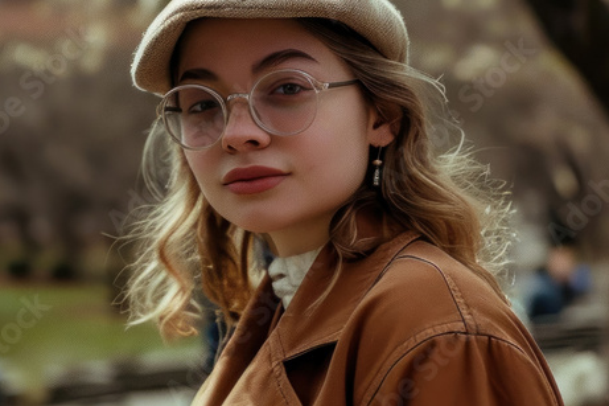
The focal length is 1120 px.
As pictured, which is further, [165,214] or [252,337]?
[165,214]

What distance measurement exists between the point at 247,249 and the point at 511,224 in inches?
28.0

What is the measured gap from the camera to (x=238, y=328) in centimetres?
212

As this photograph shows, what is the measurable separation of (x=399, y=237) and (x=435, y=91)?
0.36 metres

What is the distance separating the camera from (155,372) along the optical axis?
1212 centimetres

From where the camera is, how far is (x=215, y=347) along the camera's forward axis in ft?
8.70

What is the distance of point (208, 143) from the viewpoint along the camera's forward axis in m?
1.93

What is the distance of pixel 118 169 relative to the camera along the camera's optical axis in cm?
2507

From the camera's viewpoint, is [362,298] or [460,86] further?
[460,86]

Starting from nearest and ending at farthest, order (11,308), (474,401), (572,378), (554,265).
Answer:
(474,401)
(572,378)
(554,265)
(11,308)

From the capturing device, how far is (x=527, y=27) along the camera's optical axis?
11.5 metres

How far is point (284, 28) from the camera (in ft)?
6.15

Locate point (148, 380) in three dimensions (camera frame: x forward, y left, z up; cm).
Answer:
(1197, 166, -188)

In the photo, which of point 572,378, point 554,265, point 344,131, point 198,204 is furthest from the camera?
point 554,265

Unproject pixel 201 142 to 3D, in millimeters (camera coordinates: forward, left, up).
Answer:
(1942, 180, 106)

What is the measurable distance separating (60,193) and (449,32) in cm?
1441

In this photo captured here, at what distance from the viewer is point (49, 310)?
22.2 metres

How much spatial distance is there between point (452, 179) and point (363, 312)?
1.71 feet

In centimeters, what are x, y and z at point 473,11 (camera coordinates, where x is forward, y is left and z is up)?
(1355, -207, 234)

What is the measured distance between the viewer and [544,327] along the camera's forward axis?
12.7 meters

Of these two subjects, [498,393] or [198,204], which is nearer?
[498,393]

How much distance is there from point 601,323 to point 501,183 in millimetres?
13390

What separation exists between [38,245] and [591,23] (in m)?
24.4
